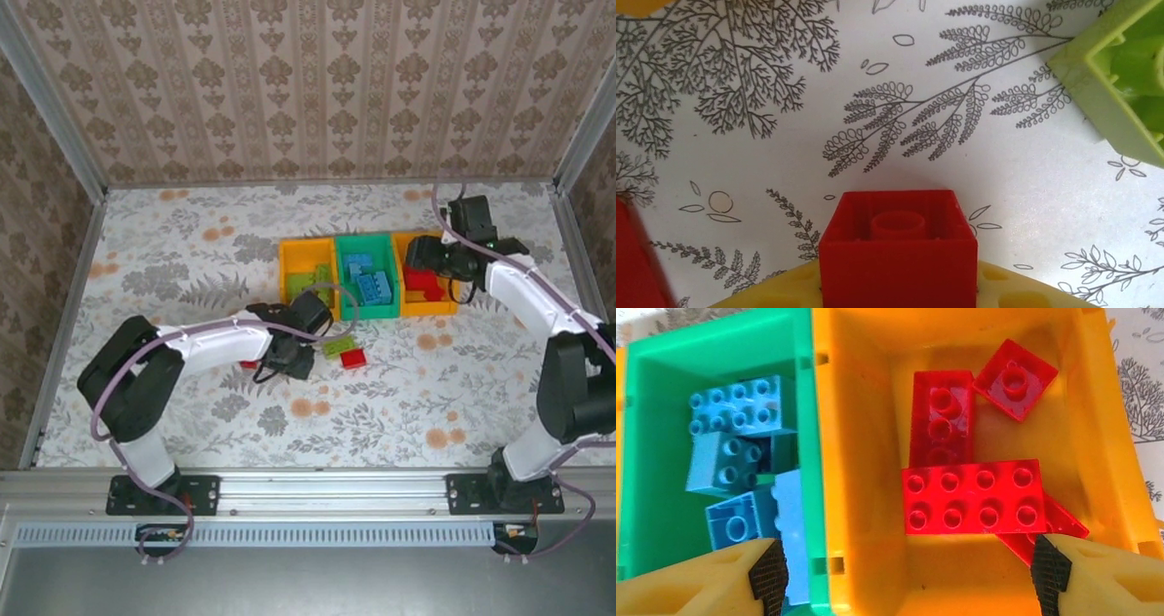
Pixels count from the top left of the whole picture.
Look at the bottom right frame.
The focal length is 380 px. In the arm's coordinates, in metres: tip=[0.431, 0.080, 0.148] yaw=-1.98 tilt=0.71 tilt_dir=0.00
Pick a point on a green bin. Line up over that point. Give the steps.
Green bin: pixel (648, 468)
Where the gripper would land: (967, 523)
Error right in the picture ≈ -0.170 m
Error up in the picture ≈ 0.029 m
Picture right, in the arm's axes = (cos(yaw), sin(yaw)) = (cos(-1.98), sin(-1.98)) = (-0.398, -0.917)
Picture up, in the arm's axes = (-sin(yaw), cos(yaw)) = (0.917, -0.398)
Move = error right · picture right + error up · picture up = -0.170 · (-0.398, -0.917) + 0.029 · (0.917, -0.398) = (0.094, 0.144) m
Goal = tip + move = (0.431, 0.080) + (0.094, 0.144) = (0.525, 0.224) m
Distance to move = √(0.094² + 0.144²) = 0.172 m
Lined up to begin with (within 0.02 m)? 0.172 ≥ 0.02, so no
